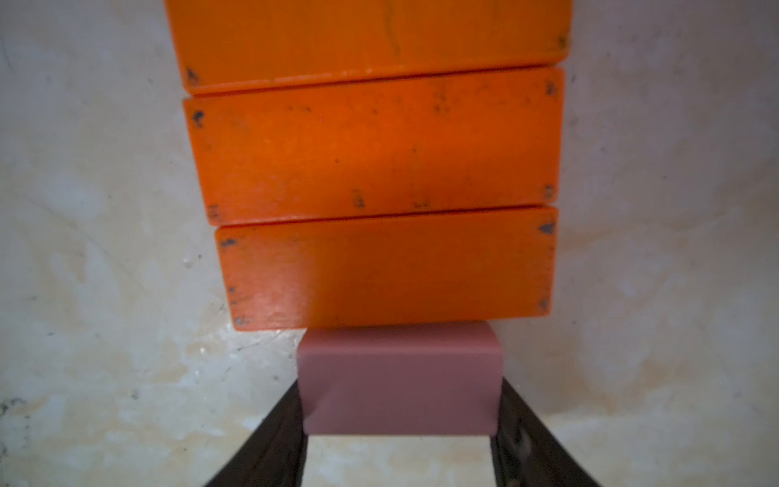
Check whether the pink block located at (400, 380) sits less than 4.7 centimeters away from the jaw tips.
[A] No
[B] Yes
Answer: B
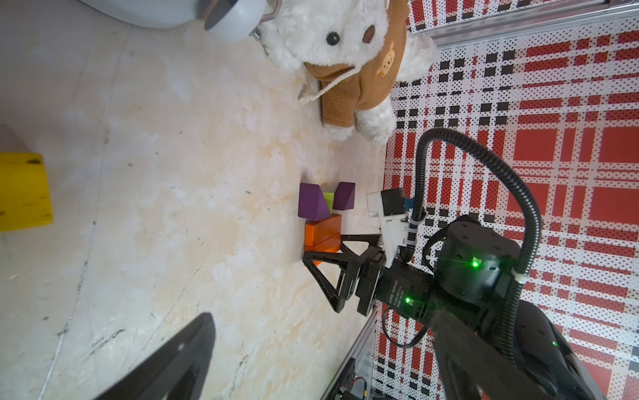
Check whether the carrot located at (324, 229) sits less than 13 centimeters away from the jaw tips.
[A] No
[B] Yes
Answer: A
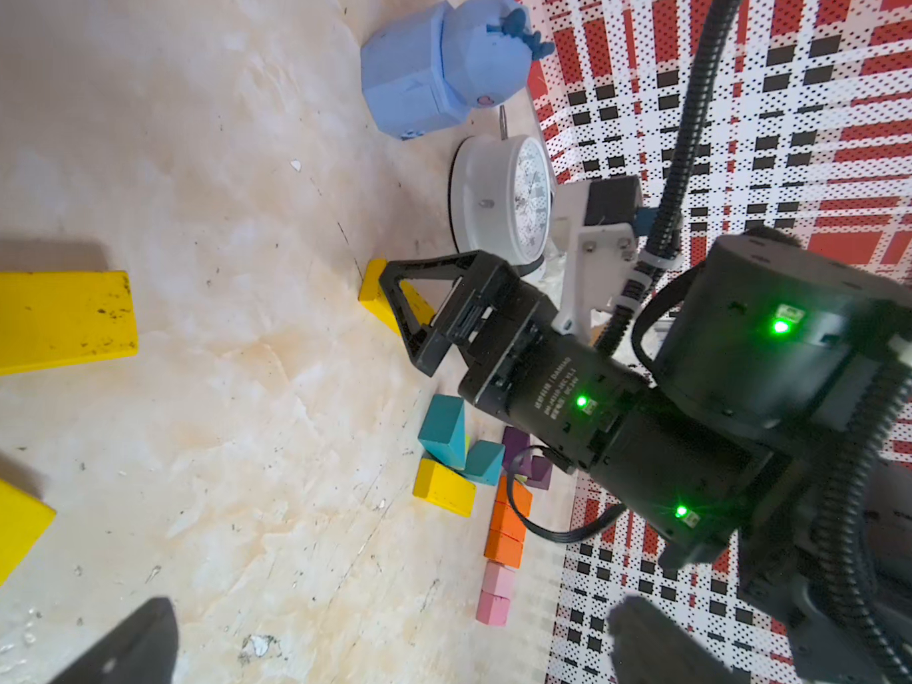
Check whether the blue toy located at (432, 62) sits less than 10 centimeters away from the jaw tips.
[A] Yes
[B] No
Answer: B
